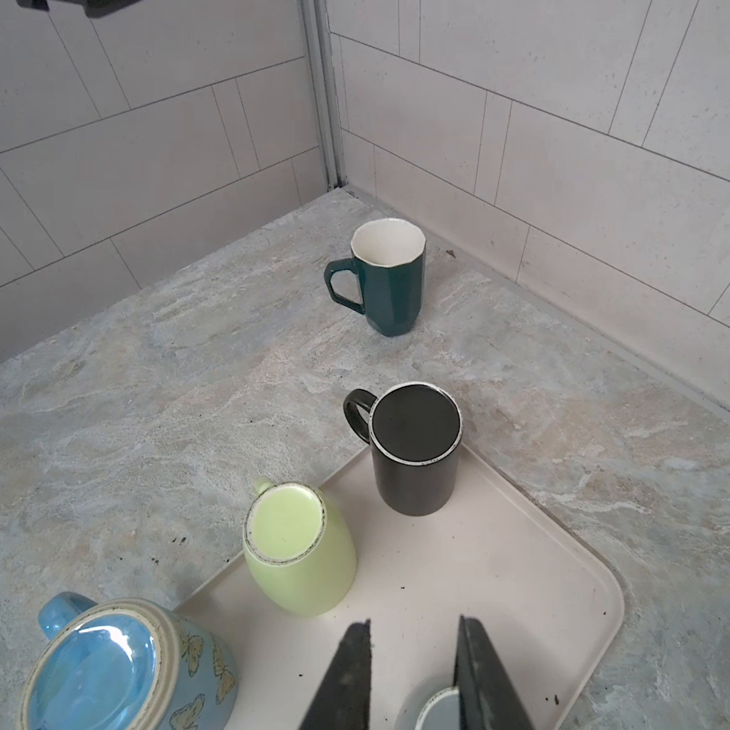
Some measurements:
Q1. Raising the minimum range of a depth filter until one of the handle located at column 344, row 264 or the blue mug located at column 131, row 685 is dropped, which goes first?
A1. the blue mug

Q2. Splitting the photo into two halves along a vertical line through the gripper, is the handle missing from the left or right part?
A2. right

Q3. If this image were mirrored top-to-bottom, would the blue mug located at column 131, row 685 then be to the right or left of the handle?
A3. left

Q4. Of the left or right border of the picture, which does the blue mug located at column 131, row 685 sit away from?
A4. right

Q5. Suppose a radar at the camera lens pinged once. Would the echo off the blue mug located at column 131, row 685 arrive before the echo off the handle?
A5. yes

